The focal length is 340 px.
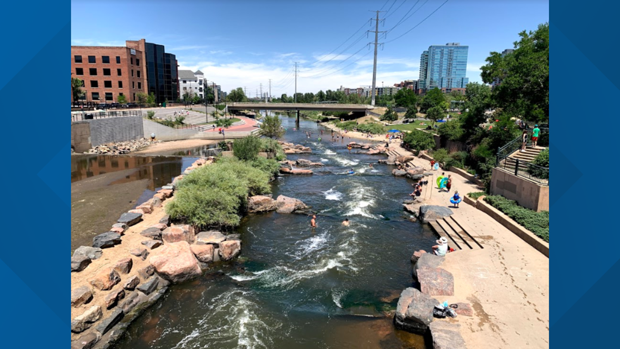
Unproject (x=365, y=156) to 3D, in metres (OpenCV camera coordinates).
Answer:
(7.89, -2.54, 48.78)

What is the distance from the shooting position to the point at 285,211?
74.9ft

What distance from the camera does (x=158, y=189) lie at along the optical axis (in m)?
25.2

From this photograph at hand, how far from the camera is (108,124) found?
145 ft

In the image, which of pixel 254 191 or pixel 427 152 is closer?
pixel 254 191

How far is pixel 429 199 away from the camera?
2517cm

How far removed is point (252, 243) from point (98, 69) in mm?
70339

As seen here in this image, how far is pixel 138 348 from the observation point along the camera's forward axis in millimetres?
10570

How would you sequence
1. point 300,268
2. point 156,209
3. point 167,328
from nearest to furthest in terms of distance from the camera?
point 167,328, point 300,268, point 156,209

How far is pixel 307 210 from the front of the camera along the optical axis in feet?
76.6

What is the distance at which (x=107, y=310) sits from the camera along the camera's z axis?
11391 millimetres

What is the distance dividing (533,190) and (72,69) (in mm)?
81784

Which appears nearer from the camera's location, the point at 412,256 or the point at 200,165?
the point at 412,256

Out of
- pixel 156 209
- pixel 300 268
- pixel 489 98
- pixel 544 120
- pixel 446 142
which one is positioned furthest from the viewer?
pixel 446 142

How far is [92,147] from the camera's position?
1629 inches

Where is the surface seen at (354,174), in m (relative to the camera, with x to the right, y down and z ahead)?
(4.57, 0.00, 35.53)

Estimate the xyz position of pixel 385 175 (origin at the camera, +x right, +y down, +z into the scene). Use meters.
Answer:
(7.89, 0.11, 35.84)

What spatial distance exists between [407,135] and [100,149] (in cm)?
4080

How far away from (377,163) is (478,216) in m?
22.8

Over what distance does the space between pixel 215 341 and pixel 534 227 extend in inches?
608

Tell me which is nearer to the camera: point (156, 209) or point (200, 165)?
point (156, 209)

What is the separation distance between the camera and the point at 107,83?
2822 inches

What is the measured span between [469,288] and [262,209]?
13695mm
